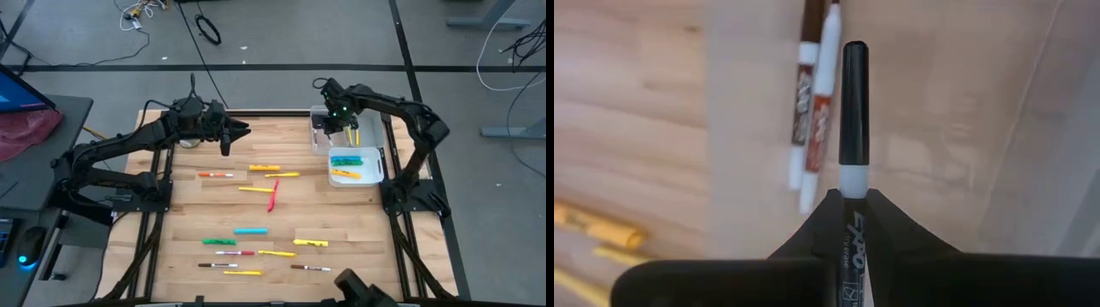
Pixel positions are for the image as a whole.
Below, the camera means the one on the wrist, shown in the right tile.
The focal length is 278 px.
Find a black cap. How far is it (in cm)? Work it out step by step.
Position in the image: (852, 102)
Edge pixels: (854, 41), (854, 165)
Size in pixels = 165 − 41 = 124 px
Physical size ≈ 4.6 cm
Distance from the camera = focal length × physical size ÷ size in pixels = 278 × 4.6 ÷ 124 = 10.3 cm
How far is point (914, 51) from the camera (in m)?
0.146
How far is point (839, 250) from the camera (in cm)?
6.3
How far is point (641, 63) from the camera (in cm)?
19.6
